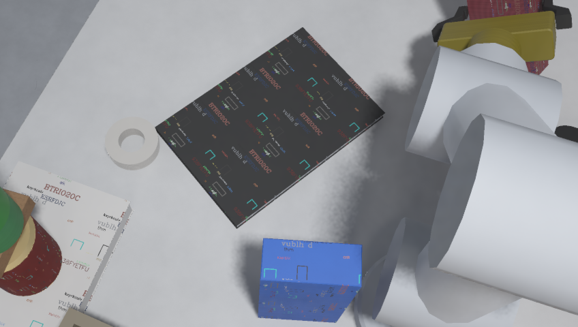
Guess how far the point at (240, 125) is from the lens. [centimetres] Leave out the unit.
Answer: 84.9
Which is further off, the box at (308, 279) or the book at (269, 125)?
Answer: book
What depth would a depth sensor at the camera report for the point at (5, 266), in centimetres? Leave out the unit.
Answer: 63.8
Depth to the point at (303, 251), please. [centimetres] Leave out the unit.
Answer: 60.4
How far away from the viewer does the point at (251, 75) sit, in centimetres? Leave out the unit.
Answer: 87.7
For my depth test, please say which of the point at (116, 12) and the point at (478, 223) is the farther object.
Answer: point at (116, 12)
